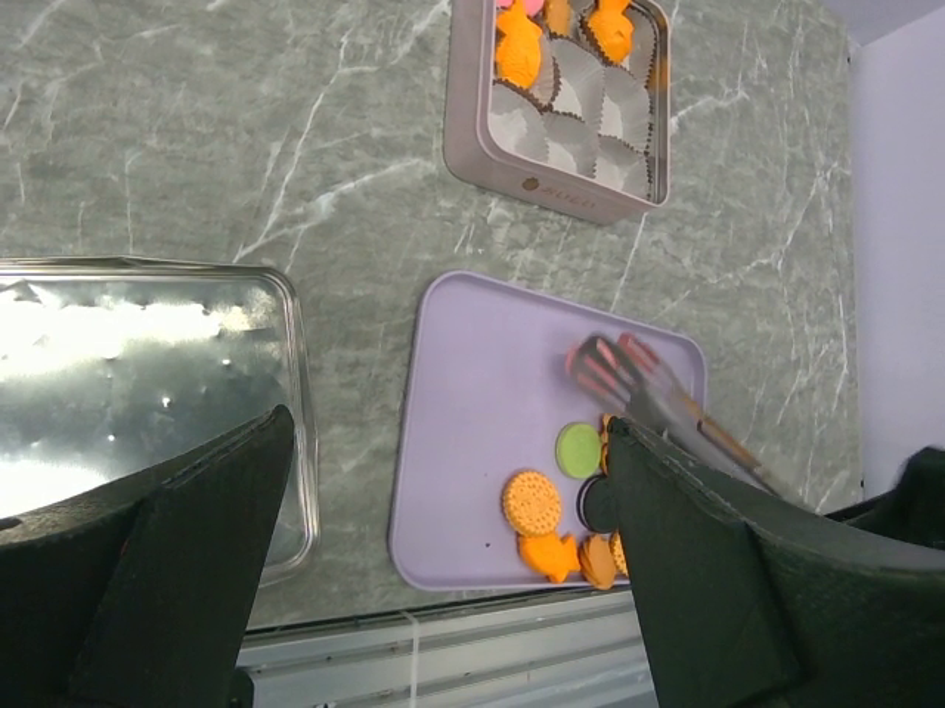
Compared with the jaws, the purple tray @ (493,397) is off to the right.
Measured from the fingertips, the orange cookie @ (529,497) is 11.4 inches away.
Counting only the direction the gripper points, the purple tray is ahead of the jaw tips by 6.7 inches.
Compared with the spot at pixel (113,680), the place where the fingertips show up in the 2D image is higher.
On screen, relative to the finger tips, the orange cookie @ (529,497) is lower.
